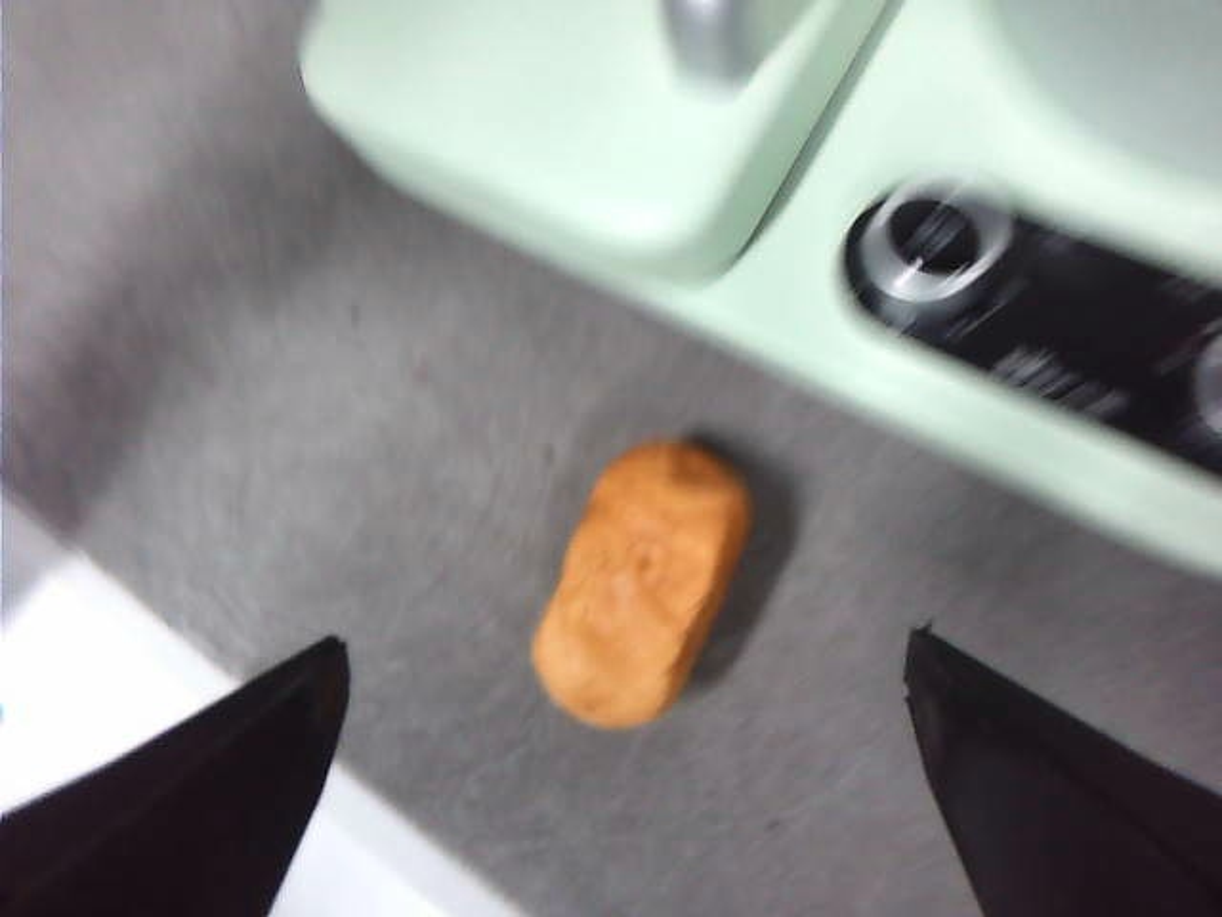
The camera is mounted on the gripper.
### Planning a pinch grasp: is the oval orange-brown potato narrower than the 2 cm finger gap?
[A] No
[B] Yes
[A]

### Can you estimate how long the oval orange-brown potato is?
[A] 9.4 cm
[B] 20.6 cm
[A]

